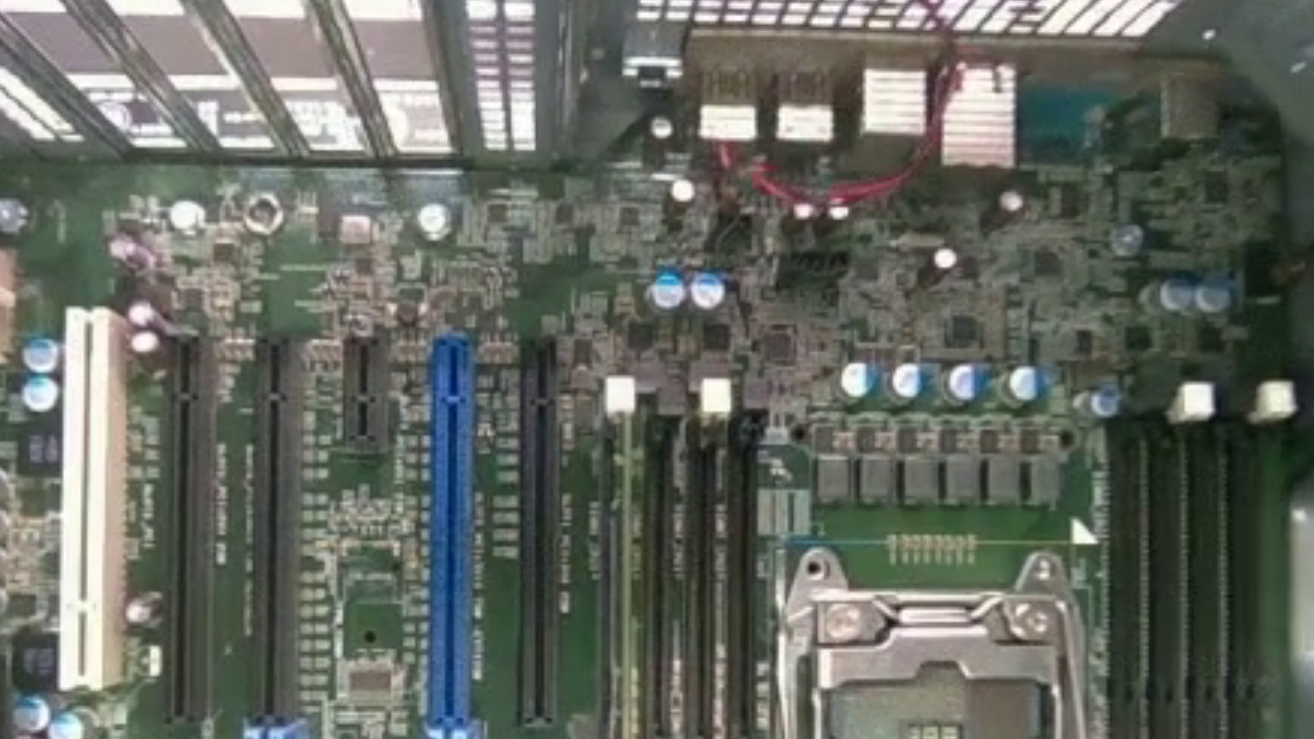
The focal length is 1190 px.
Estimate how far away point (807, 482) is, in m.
0.288
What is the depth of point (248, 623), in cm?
28.0
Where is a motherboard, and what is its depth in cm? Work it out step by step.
Location: (663, 551)
Edge pixels: (16, 695), (1282, 614)
Size in the image = sqrt((1282 - 16)**2 + (695 - 614)**2) = 1269 px
Actual size ~ 30.7 cm
Depth = focal length * actual size / size in the image = 1190 * 30.7 / 1269 = 28.8 cm
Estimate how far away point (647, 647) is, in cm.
28.4
